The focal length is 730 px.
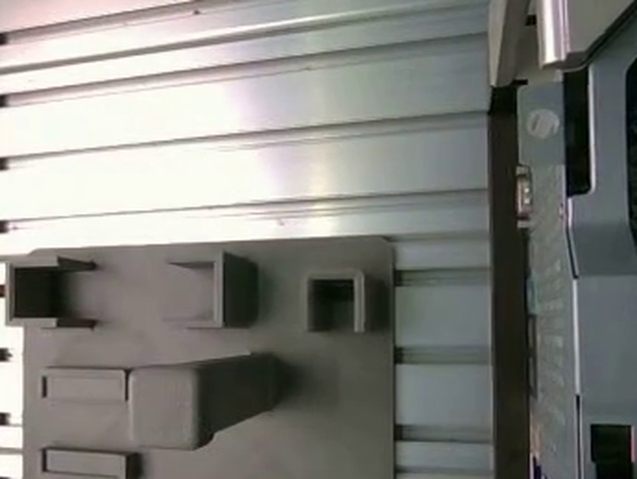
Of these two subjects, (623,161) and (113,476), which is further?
(113,476)

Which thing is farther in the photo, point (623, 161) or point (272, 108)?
point (272, 108)

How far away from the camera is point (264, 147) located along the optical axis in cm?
38.0

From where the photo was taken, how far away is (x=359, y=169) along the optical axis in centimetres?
36.7

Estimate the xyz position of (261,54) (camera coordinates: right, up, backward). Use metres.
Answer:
(-0.030, 0.095, -0.386)

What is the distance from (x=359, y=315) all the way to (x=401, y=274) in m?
0.041

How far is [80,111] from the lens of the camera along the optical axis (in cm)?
40.9

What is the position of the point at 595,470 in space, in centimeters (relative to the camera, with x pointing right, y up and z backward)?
(7.1, -6.0, -19.4)

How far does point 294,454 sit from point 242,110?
177 millimetres

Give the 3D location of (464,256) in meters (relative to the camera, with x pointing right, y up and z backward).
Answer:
(0.066, -0.008, -0.352)

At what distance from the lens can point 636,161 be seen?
33.5 centimetres

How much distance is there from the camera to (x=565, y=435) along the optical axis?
0.217m

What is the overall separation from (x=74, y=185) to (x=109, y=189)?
0.075 feet

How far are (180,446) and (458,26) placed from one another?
0.236m

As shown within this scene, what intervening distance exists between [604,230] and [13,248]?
12.75 inches

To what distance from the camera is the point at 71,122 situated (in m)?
0.409

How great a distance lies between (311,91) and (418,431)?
174 mm

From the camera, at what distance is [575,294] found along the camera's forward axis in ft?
0.656

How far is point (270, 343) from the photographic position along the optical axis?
367mm

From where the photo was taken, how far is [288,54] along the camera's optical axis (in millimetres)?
382
